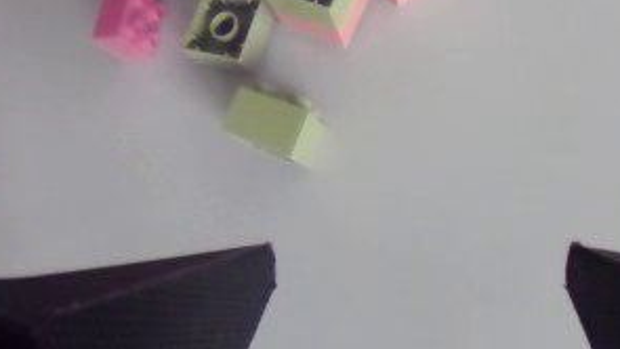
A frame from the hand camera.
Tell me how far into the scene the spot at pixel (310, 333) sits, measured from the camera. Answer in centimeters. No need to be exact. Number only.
20

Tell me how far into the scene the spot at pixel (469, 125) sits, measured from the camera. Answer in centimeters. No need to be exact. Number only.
19

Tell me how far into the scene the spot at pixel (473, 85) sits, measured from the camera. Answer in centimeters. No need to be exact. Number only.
19

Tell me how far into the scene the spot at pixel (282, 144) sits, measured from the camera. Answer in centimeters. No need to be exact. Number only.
18

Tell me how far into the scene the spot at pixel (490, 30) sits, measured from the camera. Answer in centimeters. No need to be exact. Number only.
20

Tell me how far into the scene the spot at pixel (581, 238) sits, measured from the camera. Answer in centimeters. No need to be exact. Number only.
18

